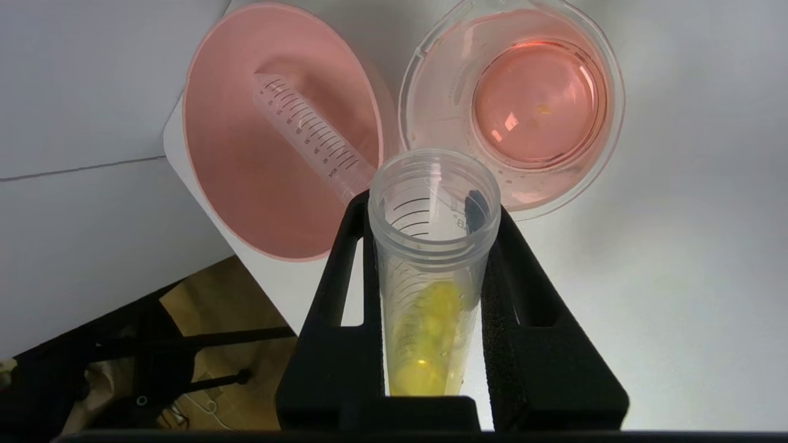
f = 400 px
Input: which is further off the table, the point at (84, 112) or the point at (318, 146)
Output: The point at (84, 112).
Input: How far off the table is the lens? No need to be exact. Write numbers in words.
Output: Twenty-six centimetres.
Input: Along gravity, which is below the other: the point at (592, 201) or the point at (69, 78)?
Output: The point at (592, 201).
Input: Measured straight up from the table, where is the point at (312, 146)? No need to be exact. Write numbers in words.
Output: Five centimetres.
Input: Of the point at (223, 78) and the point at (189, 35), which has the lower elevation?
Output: The point at (189, 35).
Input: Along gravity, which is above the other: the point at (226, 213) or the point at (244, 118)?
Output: The point at (226, 213).
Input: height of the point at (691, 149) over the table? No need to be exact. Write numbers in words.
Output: Zero centimetres.
